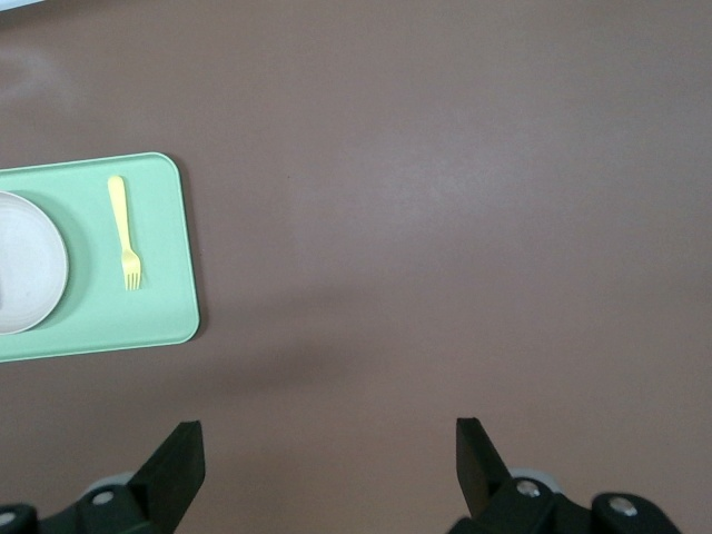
Based on this photo, what's the distance between the plate near [28, 267] and the fork near [124, 231]? [m] A rough figure will do. 0.14
How far apart are the spot at pixel [633, 164] and the spot at pixel [318, 180] in real space, point to point? [m] A rough figure will do. 0.42
The plate near [28, 267]: more than 0.8 m from the lens or not? Write 1 for yes and 0 for no. 0
Looking at this photo, what's the depth of the spot at pixel [138, 405]? [m] A rough figure will do. 0.62
